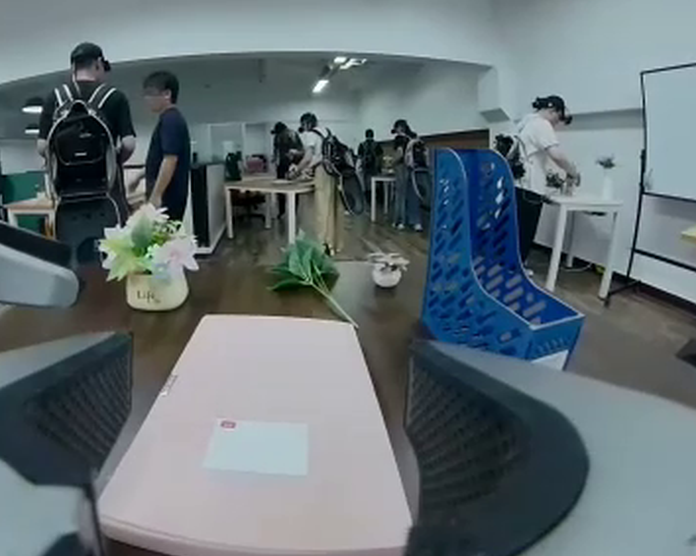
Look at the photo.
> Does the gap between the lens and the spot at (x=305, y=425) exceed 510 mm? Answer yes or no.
No.
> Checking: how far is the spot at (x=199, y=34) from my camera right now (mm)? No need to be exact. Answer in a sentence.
That's 1943 mm.
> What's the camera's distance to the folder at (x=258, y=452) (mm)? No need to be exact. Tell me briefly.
Roughly 249 mm from the viewpoint.
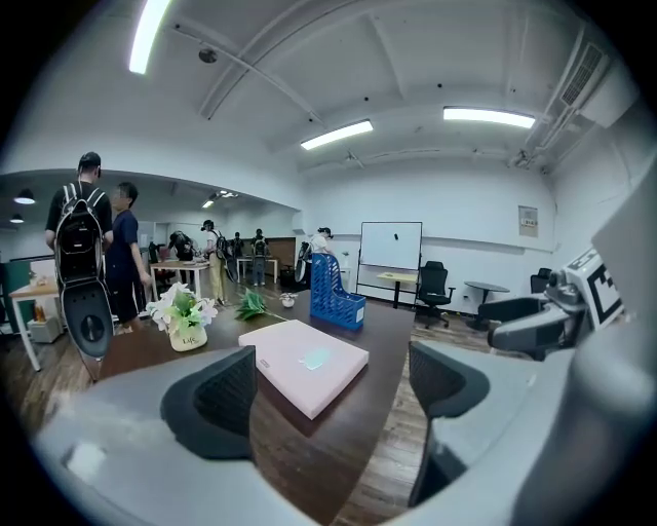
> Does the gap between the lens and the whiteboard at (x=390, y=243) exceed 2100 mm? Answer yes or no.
Yes.
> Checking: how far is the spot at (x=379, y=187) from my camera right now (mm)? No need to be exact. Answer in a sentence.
That's 2944 mm.
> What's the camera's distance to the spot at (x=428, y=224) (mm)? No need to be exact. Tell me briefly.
Roughly 2532 mm from the viewpoint.
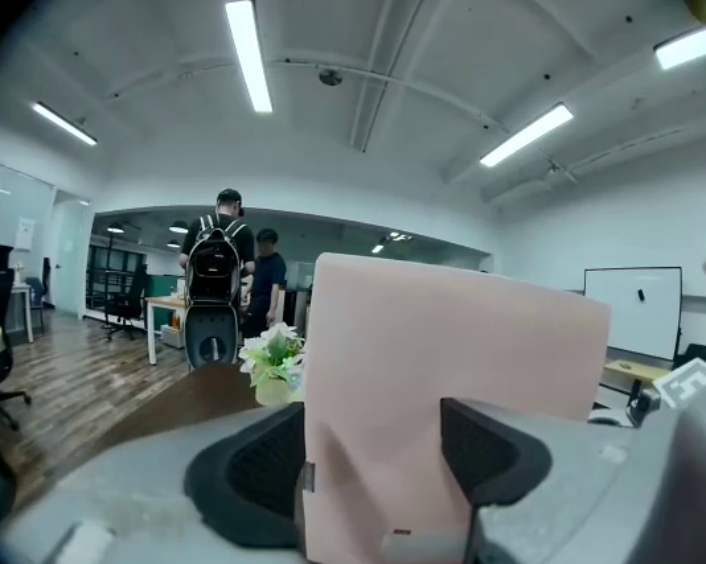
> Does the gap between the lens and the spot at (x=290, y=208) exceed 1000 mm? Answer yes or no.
Yes.
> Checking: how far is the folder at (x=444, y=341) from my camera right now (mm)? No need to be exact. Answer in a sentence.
That's 87 mm.
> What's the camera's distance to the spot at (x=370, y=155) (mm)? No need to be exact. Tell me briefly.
Roughly 2990 mm from the viewpoint.
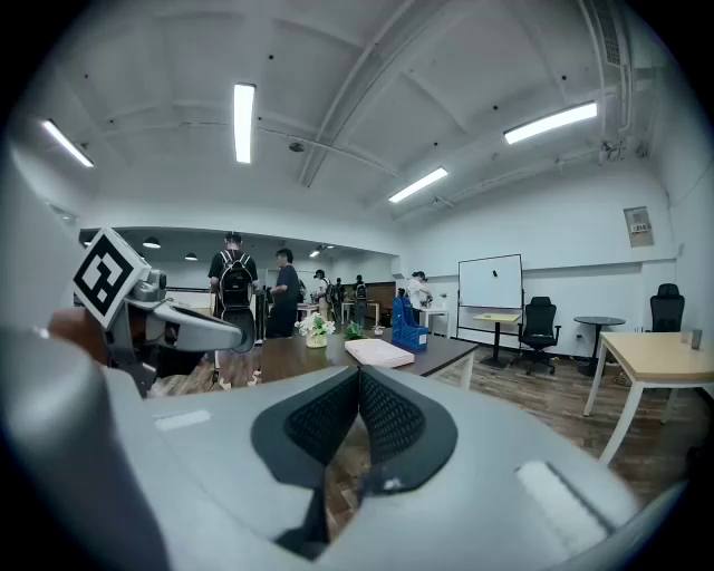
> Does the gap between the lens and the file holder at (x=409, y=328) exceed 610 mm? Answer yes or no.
Yes.
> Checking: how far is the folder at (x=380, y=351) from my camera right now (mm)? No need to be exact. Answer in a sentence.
That's 775 mm.
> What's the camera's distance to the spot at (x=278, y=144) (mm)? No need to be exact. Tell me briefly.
Roughly 2168 mm from the viewpoint.
